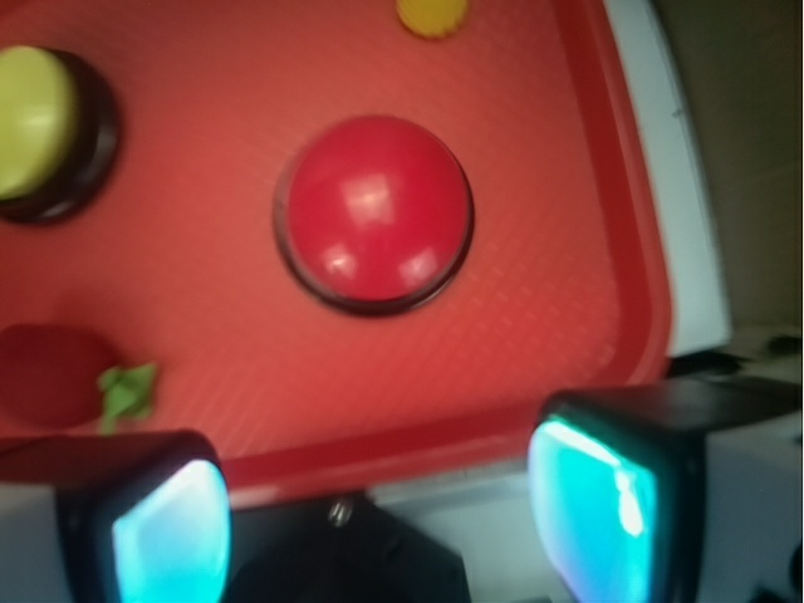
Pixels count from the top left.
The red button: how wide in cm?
8cm

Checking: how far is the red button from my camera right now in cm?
15cm

